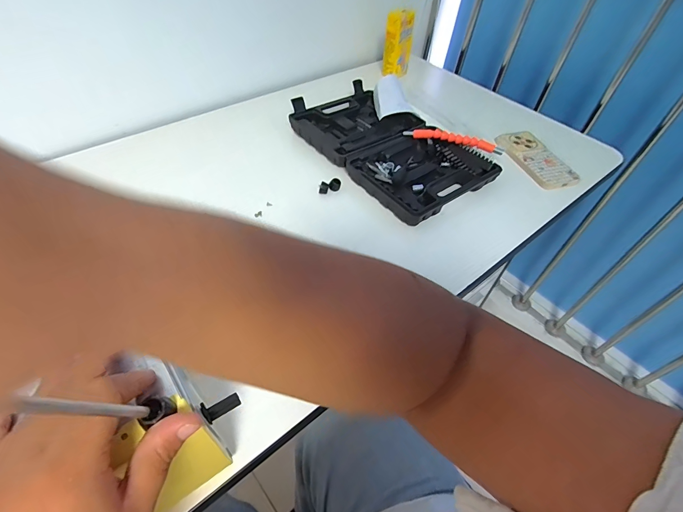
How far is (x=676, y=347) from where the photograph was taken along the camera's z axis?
115.7 centimetres

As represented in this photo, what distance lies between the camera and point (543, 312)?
51.04 inches

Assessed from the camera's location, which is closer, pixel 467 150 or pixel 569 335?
pixel 467 150

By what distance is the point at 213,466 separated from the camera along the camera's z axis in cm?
29.0

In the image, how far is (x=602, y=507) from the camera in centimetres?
15.8

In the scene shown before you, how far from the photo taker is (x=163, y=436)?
0.615 ft

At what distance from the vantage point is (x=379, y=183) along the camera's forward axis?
576mm

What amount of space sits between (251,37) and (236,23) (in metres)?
0.063

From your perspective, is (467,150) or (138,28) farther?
(138,28)

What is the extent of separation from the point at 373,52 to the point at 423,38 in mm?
173

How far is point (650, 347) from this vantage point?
3.942 ft

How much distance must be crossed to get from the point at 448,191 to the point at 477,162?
2.69 inches

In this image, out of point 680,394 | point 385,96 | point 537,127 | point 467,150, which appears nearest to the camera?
point 467,150

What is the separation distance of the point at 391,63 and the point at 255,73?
68.5cm

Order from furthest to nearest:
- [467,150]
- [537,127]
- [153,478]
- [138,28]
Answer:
[138,28], [537,127], [467,150], [153,478]

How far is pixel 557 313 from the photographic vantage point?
126.0 cm

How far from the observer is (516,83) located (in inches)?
39.15

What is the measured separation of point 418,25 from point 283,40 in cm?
49.1

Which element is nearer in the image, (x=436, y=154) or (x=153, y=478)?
(x=153, y=478)

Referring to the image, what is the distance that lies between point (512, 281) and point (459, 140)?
2.902 ft

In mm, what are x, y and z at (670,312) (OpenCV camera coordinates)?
(986, 171, 1079)

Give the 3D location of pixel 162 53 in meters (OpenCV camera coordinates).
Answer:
(-0.651, -0.740, 1.316)

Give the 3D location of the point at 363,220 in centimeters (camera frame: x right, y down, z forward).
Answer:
(3.6, -5.7, 58.5)
